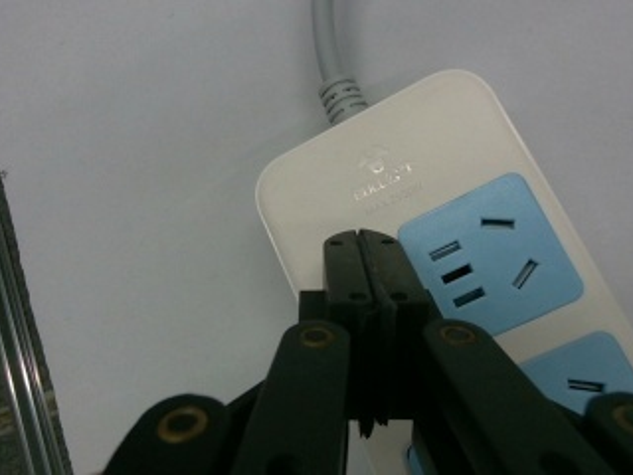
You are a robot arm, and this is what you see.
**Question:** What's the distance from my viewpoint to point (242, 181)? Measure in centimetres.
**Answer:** 15.4

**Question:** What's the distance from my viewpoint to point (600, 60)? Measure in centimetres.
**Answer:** 13.2

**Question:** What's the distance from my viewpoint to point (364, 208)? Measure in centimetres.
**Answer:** 11.3

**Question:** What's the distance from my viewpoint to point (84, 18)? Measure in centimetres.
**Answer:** 17.8

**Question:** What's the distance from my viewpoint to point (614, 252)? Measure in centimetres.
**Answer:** 12.6

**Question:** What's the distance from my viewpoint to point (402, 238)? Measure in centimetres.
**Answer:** 11.0

